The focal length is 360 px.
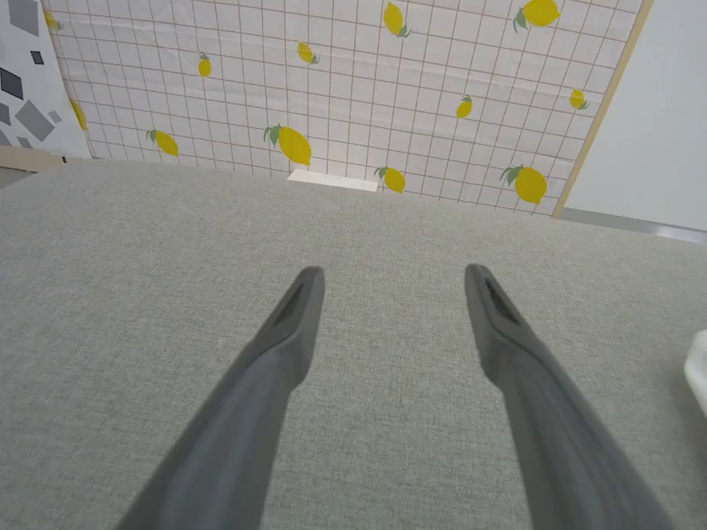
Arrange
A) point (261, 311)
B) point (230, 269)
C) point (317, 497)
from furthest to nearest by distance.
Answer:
point (230, 269) → point (261, 311) → point (317, 497)

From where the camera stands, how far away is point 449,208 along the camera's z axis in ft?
1.220

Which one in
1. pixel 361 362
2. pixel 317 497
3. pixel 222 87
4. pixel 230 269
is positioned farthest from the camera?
pixel 222 87

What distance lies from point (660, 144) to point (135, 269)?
1219 millimetres

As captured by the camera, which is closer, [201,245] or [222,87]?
[201,245]

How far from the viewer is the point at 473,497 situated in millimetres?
167

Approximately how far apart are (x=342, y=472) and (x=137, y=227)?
0.265 m

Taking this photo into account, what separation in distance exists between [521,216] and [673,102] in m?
0.868

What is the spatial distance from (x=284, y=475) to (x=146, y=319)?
5.28 inches

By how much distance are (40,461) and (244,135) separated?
872mm

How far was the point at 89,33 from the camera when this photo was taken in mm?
827

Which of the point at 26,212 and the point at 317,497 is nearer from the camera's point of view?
the point at 317,497

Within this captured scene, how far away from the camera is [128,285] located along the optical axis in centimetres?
26.1

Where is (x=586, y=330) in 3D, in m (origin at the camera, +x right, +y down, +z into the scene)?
(0.169, 0.048, 0.253)

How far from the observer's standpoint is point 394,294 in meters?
0.268

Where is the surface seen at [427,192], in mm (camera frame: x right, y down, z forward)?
(188, -188, 922)

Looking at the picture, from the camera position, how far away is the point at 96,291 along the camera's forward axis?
25.5 centimetres

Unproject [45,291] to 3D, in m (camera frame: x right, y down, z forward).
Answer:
(-0.208, 0.018, 0.254)

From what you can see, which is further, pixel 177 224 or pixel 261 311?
pixel 177 224

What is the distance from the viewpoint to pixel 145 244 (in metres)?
0.300

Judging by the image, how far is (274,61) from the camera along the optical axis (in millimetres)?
803

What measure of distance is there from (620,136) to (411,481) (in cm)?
110.7

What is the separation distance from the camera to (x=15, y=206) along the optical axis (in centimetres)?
34.1
